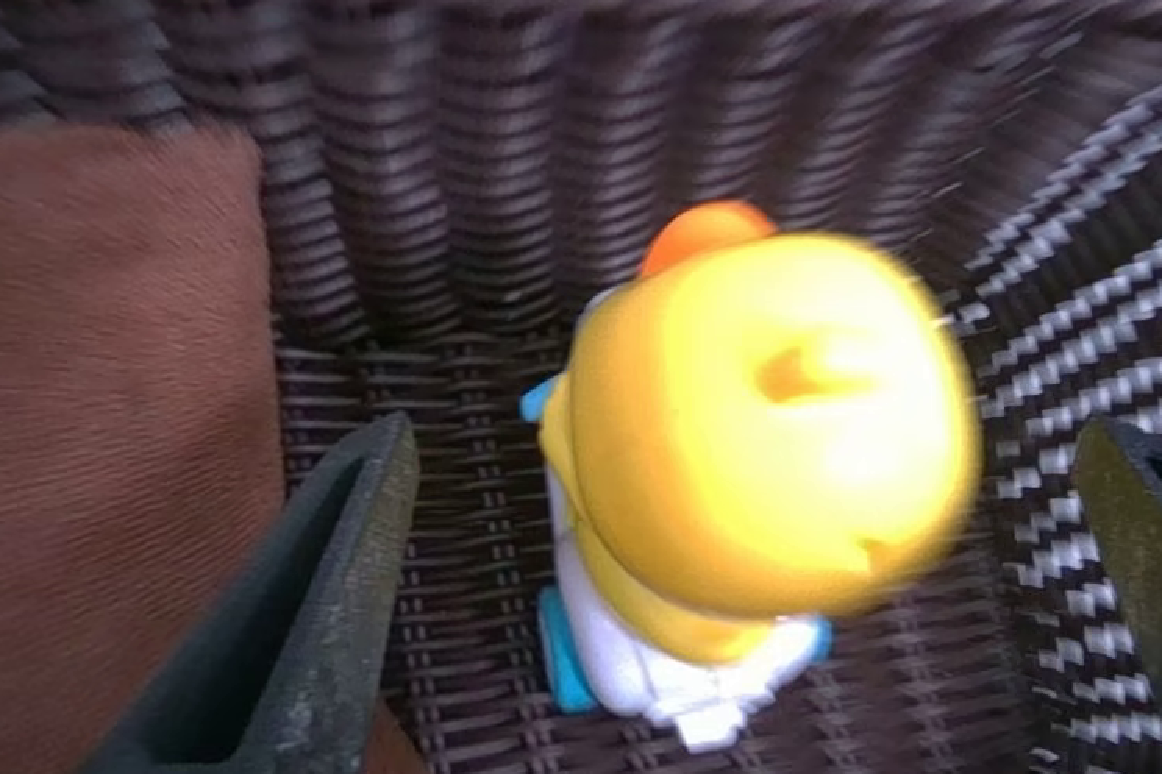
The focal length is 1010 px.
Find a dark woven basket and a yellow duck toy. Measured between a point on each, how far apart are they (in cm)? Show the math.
Dark woven basket: at (1017, 99), depth ≈ 19.9 cm
Yellow duck toy: at (753, 415), depth ≈ 11.5 cm
Gap in the image plane ≈ 9.1 cm
Depth gap = 19.9 - 11.5 = 8.4 cm
Straight-line distance = sqrt(gap in the image plane^2 + depth gap^2) = sqrt(9.1^2 + 8.4^2) = 12.4 cm
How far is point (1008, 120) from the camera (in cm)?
20.5
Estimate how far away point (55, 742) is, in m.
0.135
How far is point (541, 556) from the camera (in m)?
0.229
